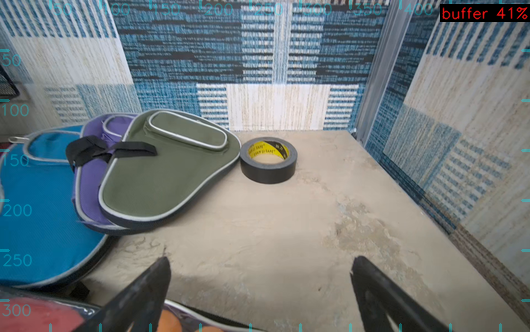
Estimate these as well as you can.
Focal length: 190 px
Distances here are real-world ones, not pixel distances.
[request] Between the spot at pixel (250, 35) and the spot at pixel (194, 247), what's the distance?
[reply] Measured point to point, the spot at pixel (250, 35) and the spot at pixel (194, 247) are 0.392 m apart.
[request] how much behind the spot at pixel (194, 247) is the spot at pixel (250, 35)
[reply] The difference in camera distance, the spot at pixel (250, 35) minus the spot at pixel (194, 247), is 0.165 m.
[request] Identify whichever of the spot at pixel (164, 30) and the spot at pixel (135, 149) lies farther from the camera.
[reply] In this photo, of the spot at pixel (164, 30) and the spot at pixel (135, 149), the more distant one is the spot at pixel (164, 30).
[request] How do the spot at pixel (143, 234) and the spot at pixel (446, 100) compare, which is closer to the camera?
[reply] Weighing the spot at pixel (143, 234) against the spot at pixel (446, 100) for camera distance, the nearer is the spot at pixel (143, 234).
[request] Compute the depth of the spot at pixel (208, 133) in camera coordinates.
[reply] From where the picture was taken, the spot at pixel (208, 133) is about 0.380 m away.
